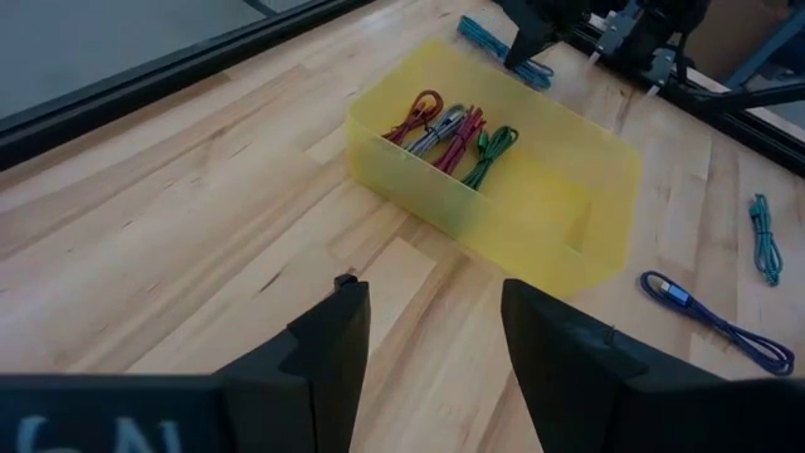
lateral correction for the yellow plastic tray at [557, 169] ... Right.
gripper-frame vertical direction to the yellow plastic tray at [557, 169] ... Down.
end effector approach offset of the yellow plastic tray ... 36.4 cm.
